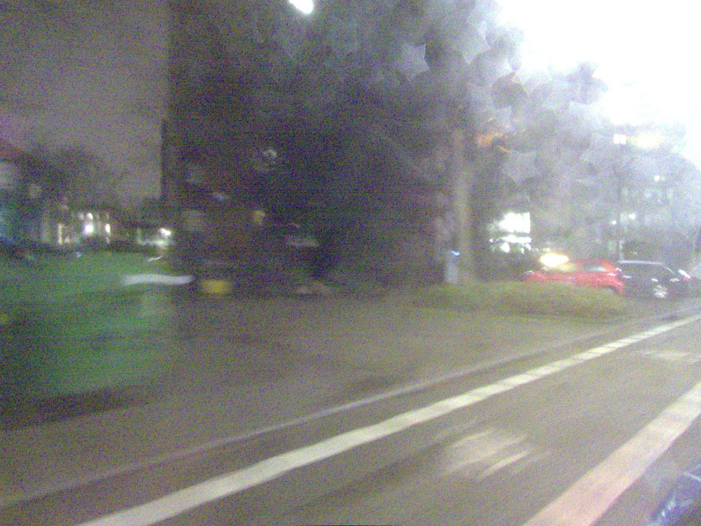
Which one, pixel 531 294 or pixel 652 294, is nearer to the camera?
pixel 531 294

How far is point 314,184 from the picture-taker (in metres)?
14.0

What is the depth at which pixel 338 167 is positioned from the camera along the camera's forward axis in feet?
49.5

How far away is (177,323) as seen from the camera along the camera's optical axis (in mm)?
9164

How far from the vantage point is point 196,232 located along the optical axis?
1006 inches

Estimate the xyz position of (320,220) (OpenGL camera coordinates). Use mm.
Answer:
(-1080, 1471, -15680)

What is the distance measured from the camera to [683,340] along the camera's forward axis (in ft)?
27.1

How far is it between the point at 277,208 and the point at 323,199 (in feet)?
5.23

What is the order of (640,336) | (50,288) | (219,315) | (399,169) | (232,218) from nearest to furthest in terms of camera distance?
(50,288) → (640,336) → (219,315) → (399,169) → (232,218)

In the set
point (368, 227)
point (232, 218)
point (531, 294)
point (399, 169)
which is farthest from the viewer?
point (232, 218)

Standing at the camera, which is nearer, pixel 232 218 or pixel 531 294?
pixel 531 294

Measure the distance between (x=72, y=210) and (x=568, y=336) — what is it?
79054 millimetres

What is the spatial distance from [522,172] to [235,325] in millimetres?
31835

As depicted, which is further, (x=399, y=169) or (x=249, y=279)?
(x=249, y=279)

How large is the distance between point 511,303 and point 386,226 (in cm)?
621

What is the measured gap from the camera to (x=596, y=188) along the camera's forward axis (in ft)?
174

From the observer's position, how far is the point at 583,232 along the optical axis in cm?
5267

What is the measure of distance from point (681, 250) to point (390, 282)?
121 ft

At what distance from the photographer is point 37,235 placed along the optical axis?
59820mm

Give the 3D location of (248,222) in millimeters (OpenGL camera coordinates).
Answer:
(-5102, 1972, -21709)

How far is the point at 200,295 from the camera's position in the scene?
46.5 ft

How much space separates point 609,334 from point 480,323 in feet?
8.41

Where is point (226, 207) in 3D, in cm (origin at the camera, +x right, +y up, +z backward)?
(-611, 265, -2141)
